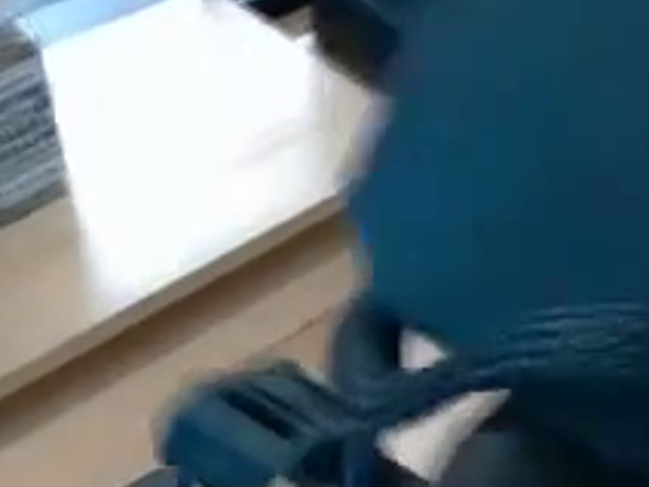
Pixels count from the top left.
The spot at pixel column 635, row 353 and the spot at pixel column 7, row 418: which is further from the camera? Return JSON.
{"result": "spot at pixel column 7, row 418"}
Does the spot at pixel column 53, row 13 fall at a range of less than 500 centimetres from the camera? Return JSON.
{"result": true}
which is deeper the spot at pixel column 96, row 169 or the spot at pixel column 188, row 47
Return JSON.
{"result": "spot at pixel column 188, row 47"}
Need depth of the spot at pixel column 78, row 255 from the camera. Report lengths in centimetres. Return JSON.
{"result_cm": 44.5}
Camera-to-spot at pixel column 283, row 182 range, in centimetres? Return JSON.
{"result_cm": 48.6}
